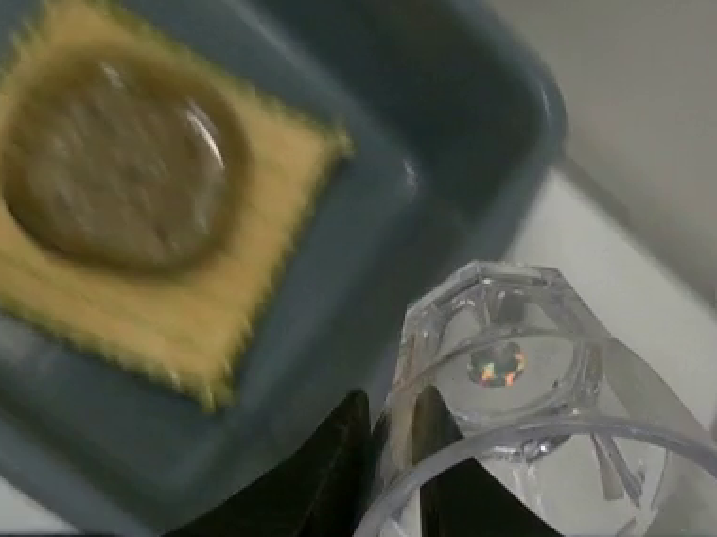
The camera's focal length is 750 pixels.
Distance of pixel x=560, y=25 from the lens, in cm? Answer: 56.2cm.
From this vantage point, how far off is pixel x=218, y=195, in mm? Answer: 497mm.
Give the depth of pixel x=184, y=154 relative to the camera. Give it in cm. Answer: 49.8cm.
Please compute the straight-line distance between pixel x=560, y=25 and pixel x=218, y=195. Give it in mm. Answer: 288mm.
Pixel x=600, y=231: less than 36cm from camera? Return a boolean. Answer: False
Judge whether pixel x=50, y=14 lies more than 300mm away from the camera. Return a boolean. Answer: True
